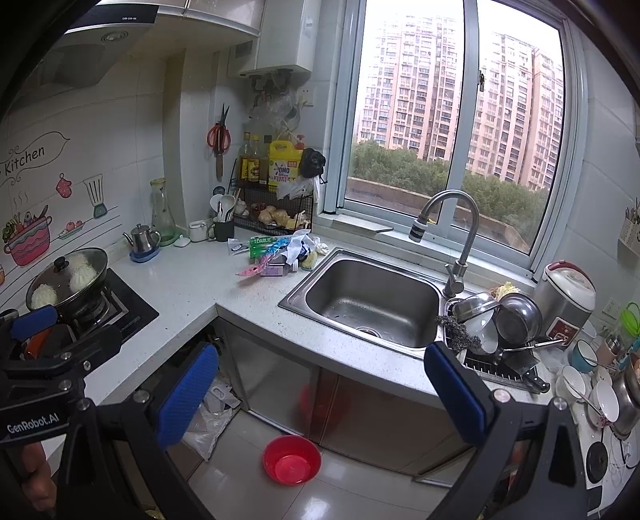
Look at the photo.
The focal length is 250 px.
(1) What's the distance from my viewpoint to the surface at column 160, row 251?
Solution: 30.4 in
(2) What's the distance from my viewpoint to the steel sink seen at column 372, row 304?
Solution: 35.4 in
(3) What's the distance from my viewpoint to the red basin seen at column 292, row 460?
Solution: 32.5 in
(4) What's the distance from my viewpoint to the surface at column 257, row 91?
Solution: 29.2 in
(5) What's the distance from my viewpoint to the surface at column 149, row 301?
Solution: 21.7 in
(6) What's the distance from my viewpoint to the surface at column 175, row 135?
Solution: 26.3 in
